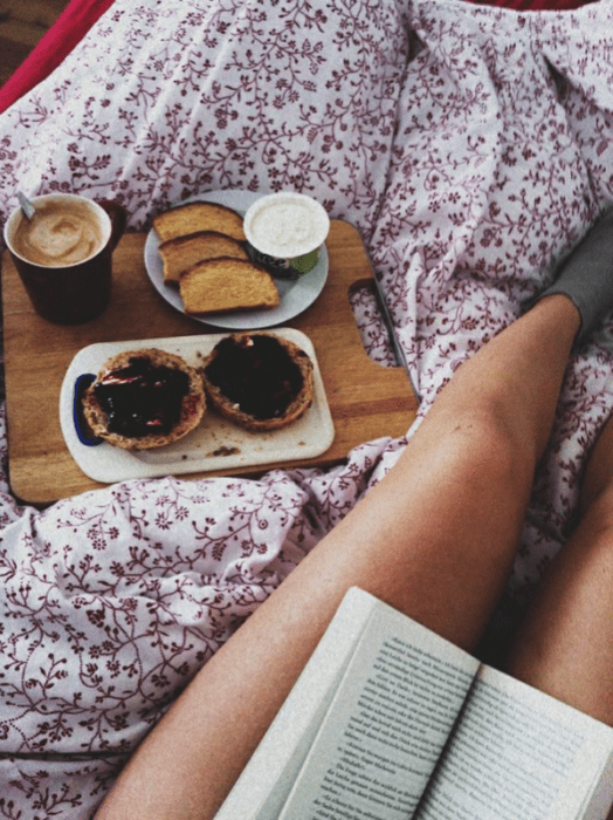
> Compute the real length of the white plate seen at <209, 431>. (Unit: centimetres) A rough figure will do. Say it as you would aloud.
twenty-three centimetres
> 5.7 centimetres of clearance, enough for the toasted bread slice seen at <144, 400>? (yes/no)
no
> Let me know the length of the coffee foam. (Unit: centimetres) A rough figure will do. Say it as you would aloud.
eight centimetres
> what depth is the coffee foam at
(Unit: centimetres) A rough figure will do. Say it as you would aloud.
eighty-nine centimetres
